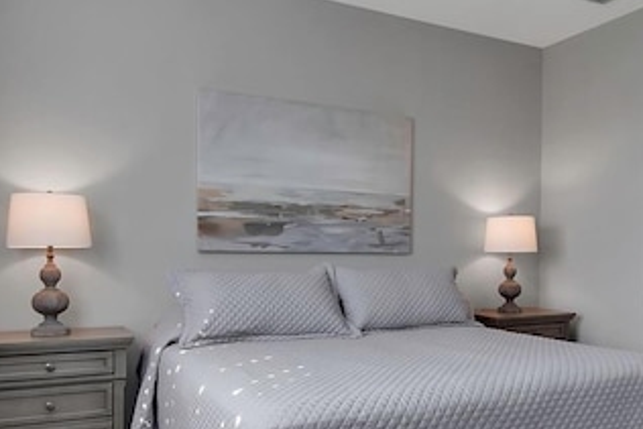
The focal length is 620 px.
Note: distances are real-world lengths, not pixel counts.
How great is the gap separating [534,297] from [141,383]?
2.80 metres

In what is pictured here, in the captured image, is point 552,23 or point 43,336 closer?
point 43,336

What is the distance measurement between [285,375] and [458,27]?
2992 millimetres

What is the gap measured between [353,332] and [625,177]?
6.87ft

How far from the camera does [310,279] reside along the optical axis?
320 cm

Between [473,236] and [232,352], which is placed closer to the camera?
[232,352]

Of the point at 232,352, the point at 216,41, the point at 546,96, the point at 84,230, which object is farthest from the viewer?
the point at 546,96

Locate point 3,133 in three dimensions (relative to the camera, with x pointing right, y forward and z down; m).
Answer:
(-1.51, 3.16, -0.38)

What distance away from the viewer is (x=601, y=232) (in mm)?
3957

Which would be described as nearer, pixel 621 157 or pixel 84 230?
pixel 84 230

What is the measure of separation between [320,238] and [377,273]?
0.50m

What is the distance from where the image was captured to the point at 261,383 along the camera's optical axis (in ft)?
6.41

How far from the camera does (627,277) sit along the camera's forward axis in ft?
12.3

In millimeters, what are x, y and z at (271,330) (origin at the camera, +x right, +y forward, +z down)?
(-224, 2873, 543)

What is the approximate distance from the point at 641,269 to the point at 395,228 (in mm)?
1538

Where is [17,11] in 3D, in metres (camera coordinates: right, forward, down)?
(-1.45, 3.23, -0.97)

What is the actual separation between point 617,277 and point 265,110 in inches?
95.2

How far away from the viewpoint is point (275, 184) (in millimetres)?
3649

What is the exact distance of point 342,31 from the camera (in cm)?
391

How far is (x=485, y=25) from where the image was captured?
13.7 feet

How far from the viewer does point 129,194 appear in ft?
11.0

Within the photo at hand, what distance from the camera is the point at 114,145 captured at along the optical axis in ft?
11.0

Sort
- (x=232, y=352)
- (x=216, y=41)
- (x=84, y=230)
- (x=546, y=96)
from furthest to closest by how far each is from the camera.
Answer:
1. (x=546, y=96)
2. (x=216, y=41)
3. (x=84, y=230)
4. (x=232, y=352)
